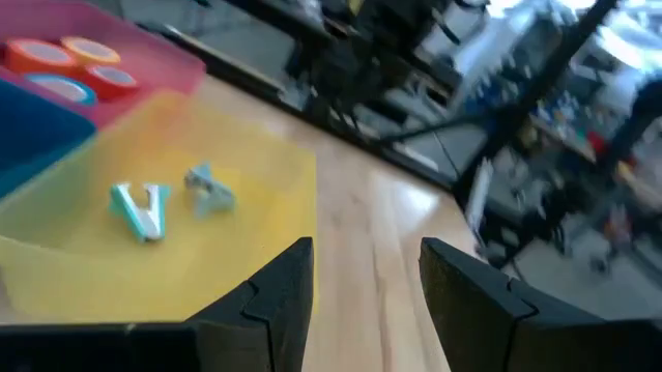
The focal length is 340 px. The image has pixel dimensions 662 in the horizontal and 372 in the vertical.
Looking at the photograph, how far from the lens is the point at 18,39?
0.389 meters

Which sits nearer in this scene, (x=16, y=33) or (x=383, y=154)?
(x=16, y=33)

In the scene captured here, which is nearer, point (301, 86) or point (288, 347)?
point (288, 347)

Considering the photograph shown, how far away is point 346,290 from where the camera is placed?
344 mm

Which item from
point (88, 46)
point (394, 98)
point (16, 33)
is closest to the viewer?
point (16, 33)

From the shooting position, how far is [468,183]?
0.751 metres

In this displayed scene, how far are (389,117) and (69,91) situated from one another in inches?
33.42

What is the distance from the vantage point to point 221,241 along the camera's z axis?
315 millimetres

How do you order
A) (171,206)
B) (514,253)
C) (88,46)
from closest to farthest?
(171,206) < (88,46) < (514,253)

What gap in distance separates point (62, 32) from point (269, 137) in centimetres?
32.8

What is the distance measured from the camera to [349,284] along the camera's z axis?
35.3cm

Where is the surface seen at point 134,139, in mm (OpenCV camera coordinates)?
(-196, -46, 334)

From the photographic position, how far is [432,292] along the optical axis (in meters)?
0.093

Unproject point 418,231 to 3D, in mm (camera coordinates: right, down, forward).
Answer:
(139, 73, 533)

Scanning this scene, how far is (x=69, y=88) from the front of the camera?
0.352 metres

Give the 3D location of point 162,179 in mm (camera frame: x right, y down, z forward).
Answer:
(-175, -6, 347)

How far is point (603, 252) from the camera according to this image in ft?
9.244

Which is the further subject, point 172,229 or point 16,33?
point 16,33

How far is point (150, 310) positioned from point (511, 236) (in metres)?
0.818

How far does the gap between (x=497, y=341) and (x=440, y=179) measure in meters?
0.743

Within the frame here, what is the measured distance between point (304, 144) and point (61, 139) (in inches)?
14.57

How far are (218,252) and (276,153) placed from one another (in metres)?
0.152

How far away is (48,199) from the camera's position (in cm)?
22.1
